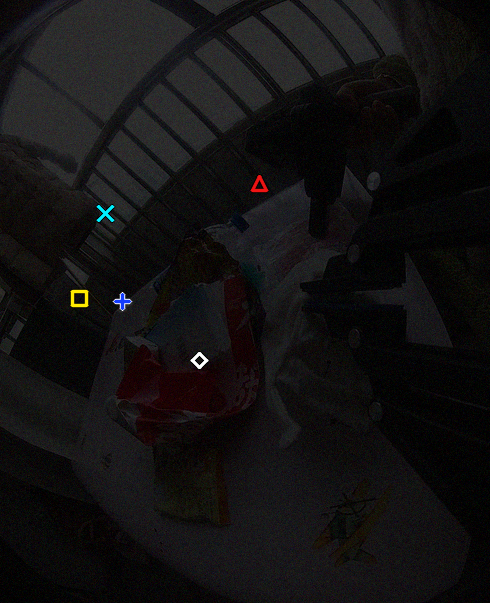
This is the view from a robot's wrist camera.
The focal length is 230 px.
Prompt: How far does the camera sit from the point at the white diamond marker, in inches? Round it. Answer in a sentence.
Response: The range from the camera to the point at the white diamond marker is 7 inches.

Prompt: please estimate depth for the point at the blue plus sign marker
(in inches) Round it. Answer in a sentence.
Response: Measured from the camera, the point at the blue plus sign marker is 64 inches away.

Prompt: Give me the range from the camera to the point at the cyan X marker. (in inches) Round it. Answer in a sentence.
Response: Seen from the camera, the point at the cyan X marker lies at a depth of 42 inches.

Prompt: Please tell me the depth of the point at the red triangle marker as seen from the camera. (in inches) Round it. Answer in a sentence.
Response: The z-distance from the camera to the point at the red triangle marker is 35 inches.

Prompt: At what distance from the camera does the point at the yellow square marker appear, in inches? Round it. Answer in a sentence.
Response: Measured from the camera, the point at the yellow square marker is 45 inches away.

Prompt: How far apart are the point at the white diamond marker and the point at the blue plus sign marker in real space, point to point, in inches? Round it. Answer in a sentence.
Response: From the point at the white diamond marker to the point at the blue plus sign marker it is 69 inches.

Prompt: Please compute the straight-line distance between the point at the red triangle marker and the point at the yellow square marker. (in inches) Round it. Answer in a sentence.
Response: The distance of the point at the red triangle marker from the point at the yellow square marker is about 48 inches.

